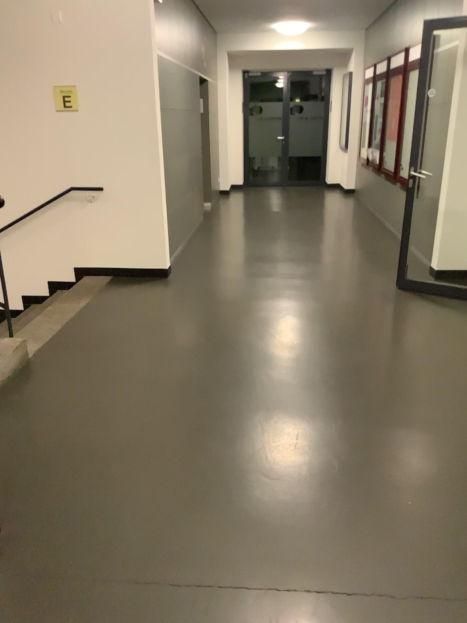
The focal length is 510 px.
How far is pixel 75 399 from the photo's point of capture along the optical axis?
9.55ft

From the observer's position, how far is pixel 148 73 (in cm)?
458

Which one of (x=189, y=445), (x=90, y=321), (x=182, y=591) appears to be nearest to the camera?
(x=182, y=591)

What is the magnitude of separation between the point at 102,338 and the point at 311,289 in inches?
77.2

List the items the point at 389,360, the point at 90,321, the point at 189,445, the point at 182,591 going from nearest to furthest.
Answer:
the point at 182,591, the point at 189,445, the point at 389,360, the point at 90,321

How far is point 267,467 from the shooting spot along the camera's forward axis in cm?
232

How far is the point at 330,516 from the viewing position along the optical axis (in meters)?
2.03

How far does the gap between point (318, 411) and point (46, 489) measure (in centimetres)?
140

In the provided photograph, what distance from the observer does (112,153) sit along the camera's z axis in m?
4.91

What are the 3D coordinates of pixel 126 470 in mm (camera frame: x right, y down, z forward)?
(-479, 745, 2320)

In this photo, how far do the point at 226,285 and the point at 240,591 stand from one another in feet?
10.9

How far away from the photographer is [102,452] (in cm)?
244

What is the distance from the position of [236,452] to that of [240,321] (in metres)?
1.65

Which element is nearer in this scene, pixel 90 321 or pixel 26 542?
pixel 26 542

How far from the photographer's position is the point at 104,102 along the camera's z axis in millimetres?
4844

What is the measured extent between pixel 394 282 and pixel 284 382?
87.3 inches

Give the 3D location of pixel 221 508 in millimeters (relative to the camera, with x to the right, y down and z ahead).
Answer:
(-45, 825, 2080)

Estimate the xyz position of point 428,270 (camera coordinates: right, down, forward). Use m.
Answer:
(1.75, -0.31, 4.59)

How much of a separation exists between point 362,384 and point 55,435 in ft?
5.65

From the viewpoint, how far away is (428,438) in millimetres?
2520

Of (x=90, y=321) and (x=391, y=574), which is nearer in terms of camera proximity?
(x=391, y=574)

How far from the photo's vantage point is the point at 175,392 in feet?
9.79
